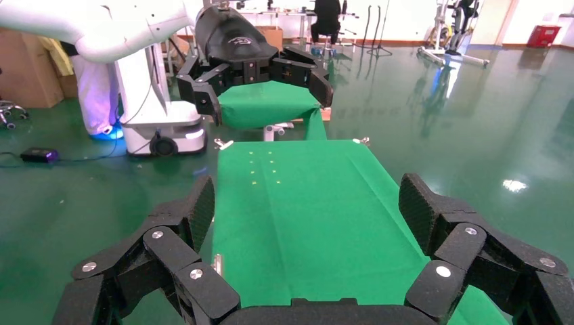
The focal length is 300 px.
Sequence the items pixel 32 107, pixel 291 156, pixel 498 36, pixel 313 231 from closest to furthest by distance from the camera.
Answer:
pixel 313 231, pixel 291 156, pixel 32 107, pixel 498 36

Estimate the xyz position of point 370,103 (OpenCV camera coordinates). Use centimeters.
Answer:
(84.4, -64.1, 305.2)

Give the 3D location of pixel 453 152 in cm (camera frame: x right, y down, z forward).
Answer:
(128.0, -10.7, 228.0)

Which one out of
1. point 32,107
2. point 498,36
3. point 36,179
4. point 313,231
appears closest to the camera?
point 313,231

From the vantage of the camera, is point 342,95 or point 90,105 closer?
point 90,105

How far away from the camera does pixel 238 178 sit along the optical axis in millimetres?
925

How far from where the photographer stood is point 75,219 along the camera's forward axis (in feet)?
4.953

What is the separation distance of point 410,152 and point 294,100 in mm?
1236

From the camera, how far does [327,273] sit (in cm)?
63.8

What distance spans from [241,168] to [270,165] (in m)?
0.098

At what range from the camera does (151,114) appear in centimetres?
192.3

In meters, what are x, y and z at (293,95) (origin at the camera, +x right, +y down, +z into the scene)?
(0.023, -0.365, 1.526)

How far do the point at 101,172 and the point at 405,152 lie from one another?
2.140 metres

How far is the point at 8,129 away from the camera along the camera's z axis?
7.895 ft

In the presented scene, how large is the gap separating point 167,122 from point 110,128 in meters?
0.685

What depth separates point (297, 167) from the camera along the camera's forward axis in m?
0.991

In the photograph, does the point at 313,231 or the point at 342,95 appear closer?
the point at 313,231

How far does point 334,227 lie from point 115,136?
2.121 metres

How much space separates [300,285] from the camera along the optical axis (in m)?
0.613

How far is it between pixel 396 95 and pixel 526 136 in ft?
4.132

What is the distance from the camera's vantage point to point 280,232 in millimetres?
740

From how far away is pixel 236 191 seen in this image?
0.873 meters
